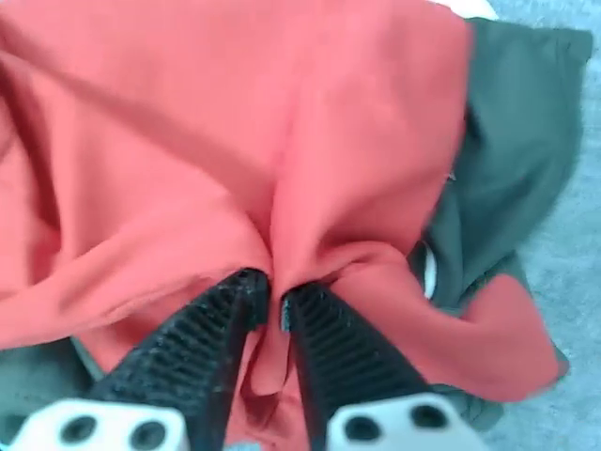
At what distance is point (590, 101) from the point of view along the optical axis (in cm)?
20.2

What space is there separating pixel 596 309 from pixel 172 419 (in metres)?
0.220

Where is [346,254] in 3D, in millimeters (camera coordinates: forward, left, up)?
(142, -17, -12)

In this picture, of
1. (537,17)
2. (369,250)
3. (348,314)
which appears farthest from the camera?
(537,17)

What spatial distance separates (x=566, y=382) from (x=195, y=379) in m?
0.210

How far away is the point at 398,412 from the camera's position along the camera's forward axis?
7.7 cm

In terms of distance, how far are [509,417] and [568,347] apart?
0.047 m

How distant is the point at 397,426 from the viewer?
0.074m

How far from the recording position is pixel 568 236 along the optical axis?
0.686 feet

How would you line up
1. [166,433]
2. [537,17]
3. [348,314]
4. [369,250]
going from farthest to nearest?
[537,17]
[369,250]
[348,314]
[166,433]

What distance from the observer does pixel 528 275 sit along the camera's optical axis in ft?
0.693

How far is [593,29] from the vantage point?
19.7 cm

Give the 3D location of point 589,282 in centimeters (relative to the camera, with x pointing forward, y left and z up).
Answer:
(21.1, -14.5, -3.1)

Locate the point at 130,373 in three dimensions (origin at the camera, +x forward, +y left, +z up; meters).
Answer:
(0.086, 0.033, -0.031)

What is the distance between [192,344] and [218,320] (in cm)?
1.0

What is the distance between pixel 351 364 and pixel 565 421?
7.53 inches

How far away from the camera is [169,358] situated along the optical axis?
0.303ft

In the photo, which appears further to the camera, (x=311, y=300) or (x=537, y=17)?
(x=537, y=17)

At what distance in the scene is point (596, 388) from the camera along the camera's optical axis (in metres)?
0.217

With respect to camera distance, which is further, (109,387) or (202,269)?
(202,269)

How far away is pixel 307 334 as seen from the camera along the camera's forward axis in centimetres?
10.5

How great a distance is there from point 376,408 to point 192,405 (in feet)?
0.113
